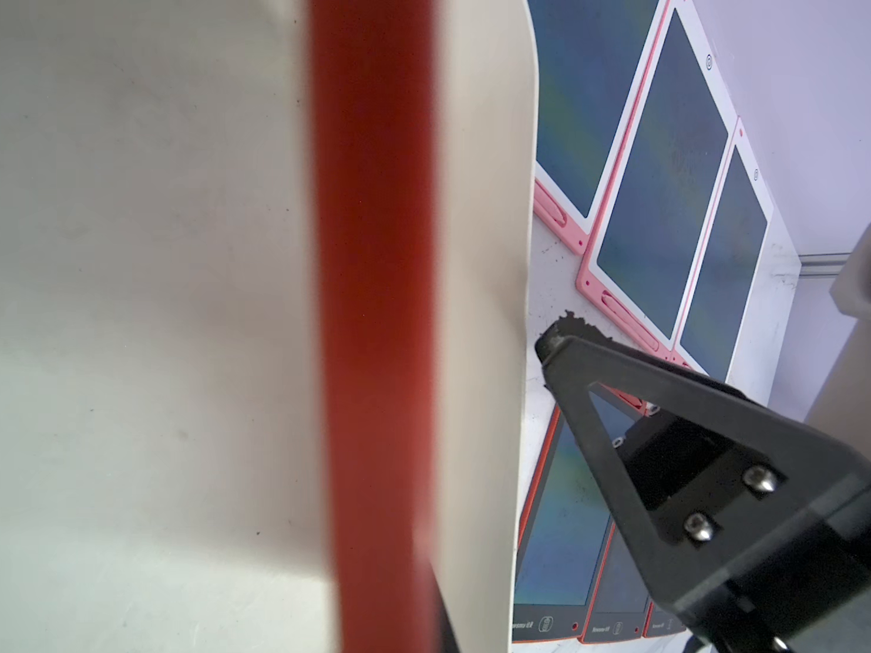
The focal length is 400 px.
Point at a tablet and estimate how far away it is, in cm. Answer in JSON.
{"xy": [639, 260], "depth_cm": 36.2}
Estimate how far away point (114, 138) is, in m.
0.144
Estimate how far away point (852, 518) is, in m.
0.109
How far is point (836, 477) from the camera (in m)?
0.107
